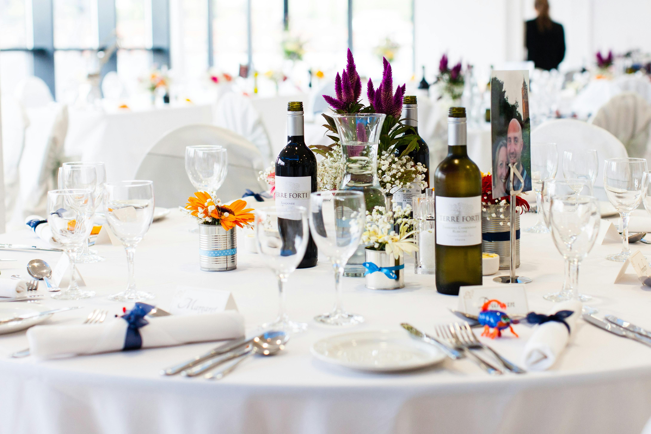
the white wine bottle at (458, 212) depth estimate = 157.2 cm
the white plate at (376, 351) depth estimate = 137.2 cm
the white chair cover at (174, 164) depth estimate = 300.1 cm
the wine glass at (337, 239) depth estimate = 145.8 cm
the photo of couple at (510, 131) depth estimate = 168.2 cm
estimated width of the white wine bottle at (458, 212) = 6.5 cm
